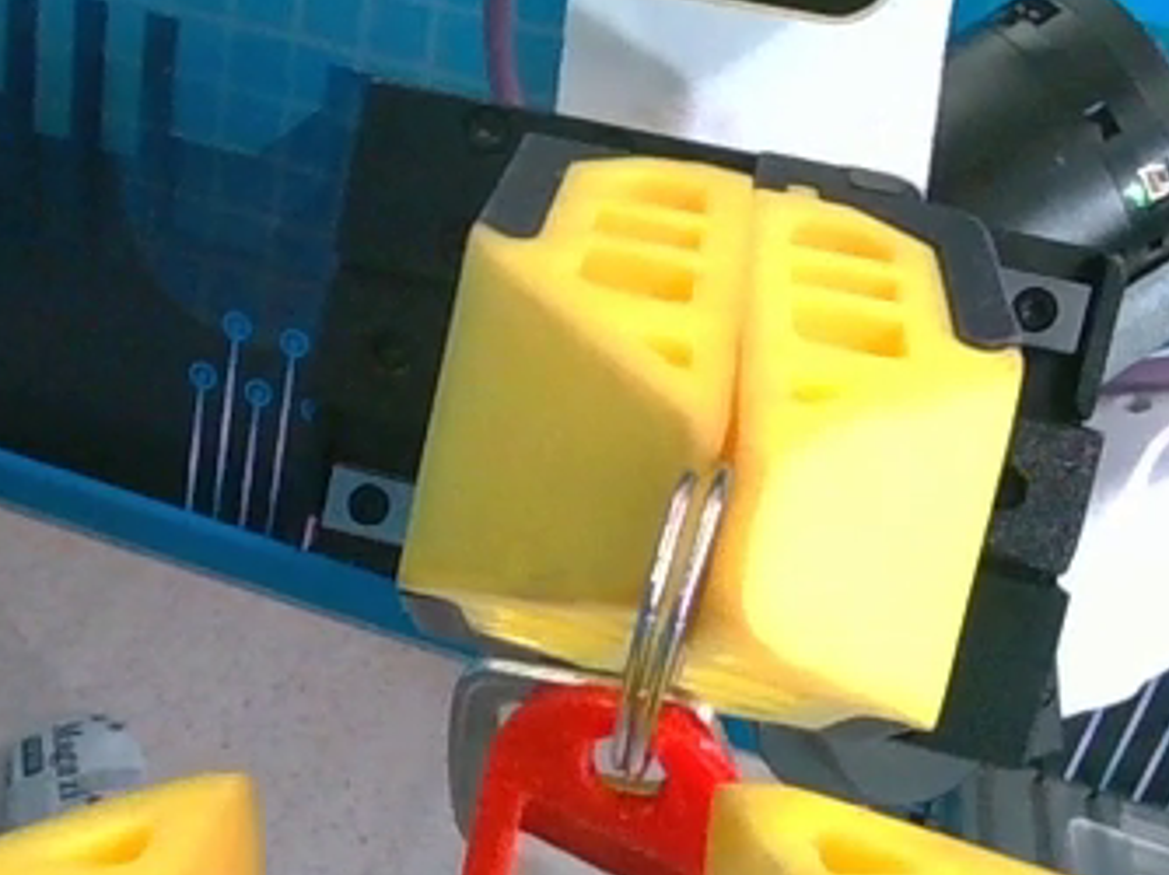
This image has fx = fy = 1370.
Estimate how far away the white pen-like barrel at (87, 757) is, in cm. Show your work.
Real size ~ 5.7 cm
Edge pixels: (6, 785), (135, 742)
Apparent size = sqrt((135 - 6)**2 + (785 - 742)**2) = 136 px
Distance from the camera = focal length * real size / apparent size = 1370 * 5.7 / 136 = 57.4 cm
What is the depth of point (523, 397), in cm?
11.2
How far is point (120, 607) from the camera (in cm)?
75.3
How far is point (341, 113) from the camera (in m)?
0.727
